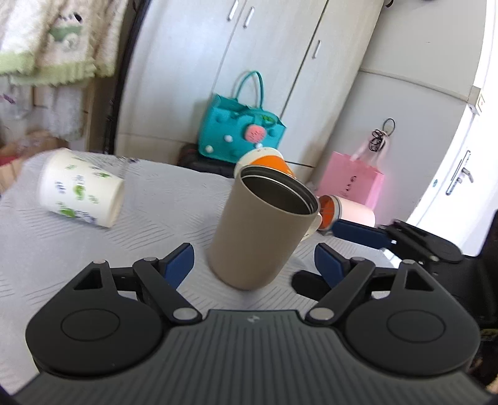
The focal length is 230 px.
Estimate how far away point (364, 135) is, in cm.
103.2
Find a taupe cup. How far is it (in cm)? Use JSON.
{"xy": [270, 211], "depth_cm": 16.2}
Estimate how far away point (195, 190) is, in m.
0.333
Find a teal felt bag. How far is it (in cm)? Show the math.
Location: (234, 128)
Opposite edges: (198, 140), (263, 110)
Size in the image = sqrt((263 - 198)^2 + (140 - 110)^2) = 72 px
Actual size: about 25.7 cm
Distance = focal length * actual size / size in the image = 230 * 25.7 / 72 = 82.1 cm
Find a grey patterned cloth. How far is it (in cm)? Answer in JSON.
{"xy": [173, 206], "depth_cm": 28.1}
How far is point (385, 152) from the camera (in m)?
0.893
